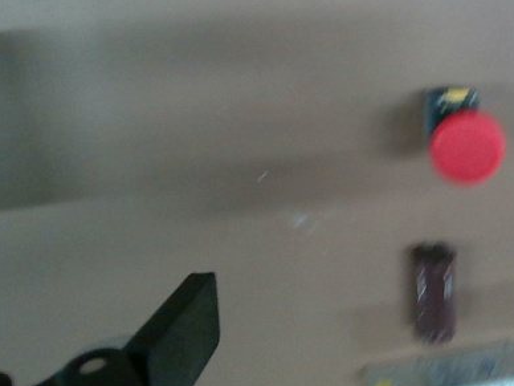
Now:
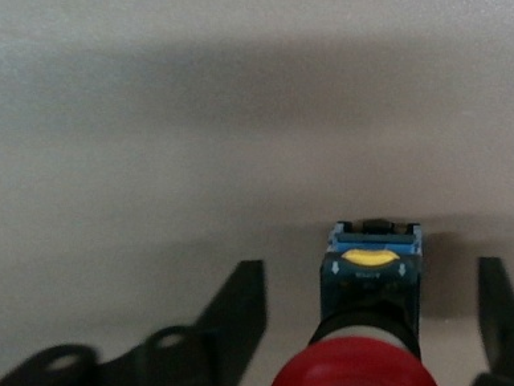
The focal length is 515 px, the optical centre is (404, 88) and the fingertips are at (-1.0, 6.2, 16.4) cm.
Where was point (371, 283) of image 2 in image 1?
[457, 107]
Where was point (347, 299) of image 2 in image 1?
[445, 115]
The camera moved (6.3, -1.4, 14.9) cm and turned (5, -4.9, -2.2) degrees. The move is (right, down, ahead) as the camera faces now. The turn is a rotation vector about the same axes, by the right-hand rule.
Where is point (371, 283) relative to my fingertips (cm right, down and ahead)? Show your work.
Same point in image 1: (457, 107)
Lens distortion: small
With the camera's turn undone = (457, 107) rotated by (-5, 4.9, 2.2) degrees = (501, 156)
Shift in x = 501 - 371 = 130 px
Pixels from centre = 501 - 404 = 97 px
Depth = (focal length * move right - pixels from centre * move ahead) / shift = (515 * 6.3 - 97 * 14.9) / 130 = (3244.5 - 1445.3) / 130 = 1799.2 / 130 = 13.8 cm
Right of the camera = (x - centre x) * depth / focal length = (371 - 404) * 13.8 / 515 = -0.9 cm
Down from the camera = (y - centre y) * depth / focal length = (283 - 88) * 13.8 / 515 = 5.2 cm
From the fingertips = (right, down, depth) - fingertips = (-0.9, 5.2, 13.8) - (-1.0, 6.2, 16.4) = (0.1, -1.0, -2.6) cm
Would closing now pinch that exact spot? maybe
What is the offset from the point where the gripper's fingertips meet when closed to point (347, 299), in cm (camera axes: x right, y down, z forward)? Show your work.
Same point in image 1: (445, 115)
Lens distortion: small
With the camera's turn undone = (445, 115) rotated by (-5, 4.9, 2.2) degrees = (488, 163)
Shift in x = 488 - 347 = 141 px
Pixels from centre = 488 - 404 = 84 px
Depth = (focal length * move right - pixels from centre * move ahead) / shift = (515 * 6.3 - 84 * 14.9) / 141 = (3244.5 - 1251.6) / 141 = 1992.9 / 141 = 14.1 cm
Right of the camera = (x - centre x) * depth / focal length = (347 - 404) * 14.1 / 515 = -1.6 cm
Down from the camera = (y - centre y) * depth / focal length = (299 - 88) * 14.1 / 515 = 5.8 cm
From the fingertips = (right, down, depth) - fingertips = (-1.6, 5.8, 14.1) - (-1.0, 6.2, 16.4) = (-0.6, -0.4, -2.3) cm
Would closing now pinch that exact spot? yes
